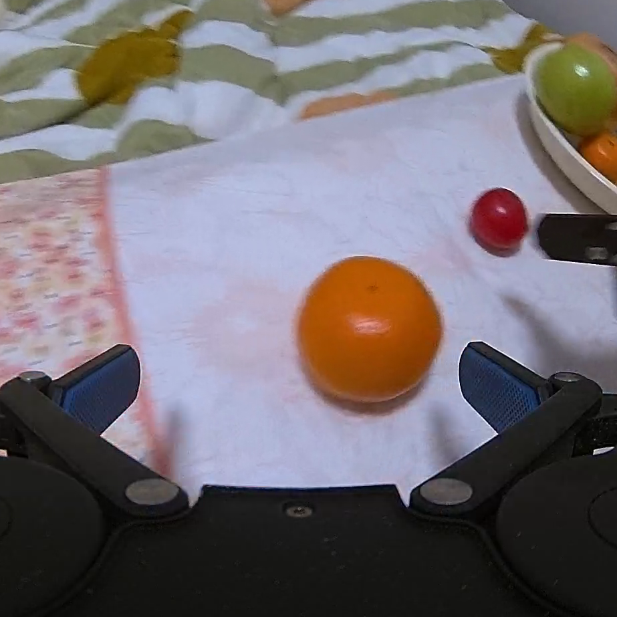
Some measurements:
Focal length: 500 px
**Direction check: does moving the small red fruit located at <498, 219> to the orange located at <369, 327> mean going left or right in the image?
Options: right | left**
left

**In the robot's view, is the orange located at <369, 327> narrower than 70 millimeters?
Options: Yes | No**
Yes

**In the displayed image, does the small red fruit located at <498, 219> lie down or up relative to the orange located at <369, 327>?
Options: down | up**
up

